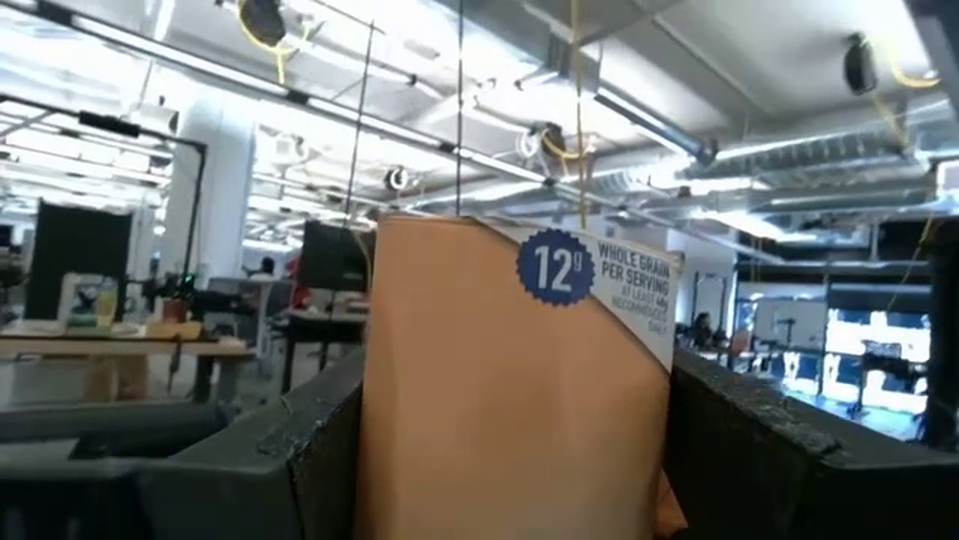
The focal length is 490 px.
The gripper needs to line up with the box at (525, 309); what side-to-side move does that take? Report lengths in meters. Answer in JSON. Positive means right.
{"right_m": -0.003}

